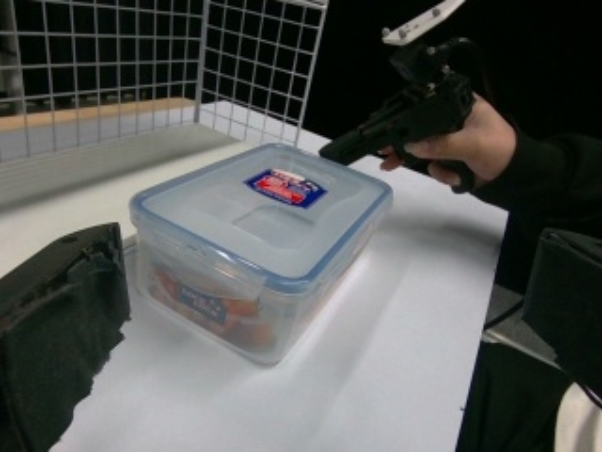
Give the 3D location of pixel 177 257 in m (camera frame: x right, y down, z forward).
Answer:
(-0.069, 0.017, 0.225)

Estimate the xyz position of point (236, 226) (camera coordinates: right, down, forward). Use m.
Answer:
(-0.038, 0.001, 0.237)

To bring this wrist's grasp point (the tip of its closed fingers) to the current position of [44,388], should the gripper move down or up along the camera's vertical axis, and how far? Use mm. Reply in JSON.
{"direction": "down", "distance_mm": 17}

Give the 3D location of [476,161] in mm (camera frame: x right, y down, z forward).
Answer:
(156, -58, 367)

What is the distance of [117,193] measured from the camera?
0.345m

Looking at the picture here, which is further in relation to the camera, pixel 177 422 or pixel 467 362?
pixel 467 362

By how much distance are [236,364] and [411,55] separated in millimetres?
271

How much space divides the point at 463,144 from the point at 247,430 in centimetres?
28.8

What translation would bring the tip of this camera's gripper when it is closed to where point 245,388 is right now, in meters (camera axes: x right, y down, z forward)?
(-0.037, 0.082, 0.110)

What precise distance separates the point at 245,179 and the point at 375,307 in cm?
13.7

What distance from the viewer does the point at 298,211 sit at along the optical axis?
26.9 centimetres

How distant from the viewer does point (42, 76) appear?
0.486 m

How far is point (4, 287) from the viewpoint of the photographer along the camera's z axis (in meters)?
0.061

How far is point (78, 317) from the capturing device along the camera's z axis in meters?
0.069

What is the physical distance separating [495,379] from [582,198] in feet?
0.573

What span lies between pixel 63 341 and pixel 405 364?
0.789 ft

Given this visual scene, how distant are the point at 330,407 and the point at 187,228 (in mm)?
127

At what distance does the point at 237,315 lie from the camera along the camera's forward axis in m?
0.226

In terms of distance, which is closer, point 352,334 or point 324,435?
point 324,435

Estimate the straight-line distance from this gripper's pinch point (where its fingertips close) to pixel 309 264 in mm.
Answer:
109

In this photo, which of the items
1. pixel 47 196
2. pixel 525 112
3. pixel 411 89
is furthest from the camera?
pixel 525 112

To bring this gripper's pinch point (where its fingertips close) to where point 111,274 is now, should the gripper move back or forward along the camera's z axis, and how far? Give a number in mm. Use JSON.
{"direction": "back", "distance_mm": 34}

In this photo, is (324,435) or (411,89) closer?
(324,435)

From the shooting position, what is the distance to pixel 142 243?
23.5 cm

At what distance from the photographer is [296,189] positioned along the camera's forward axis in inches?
11.59

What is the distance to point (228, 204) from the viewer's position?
0.257m

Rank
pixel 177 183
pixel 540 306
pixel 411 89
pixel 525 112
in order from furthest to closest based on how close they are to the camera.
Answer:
1. pixel 525 112
2. pixel 411 89
3. pixel 177 183
4. pixel 540 306
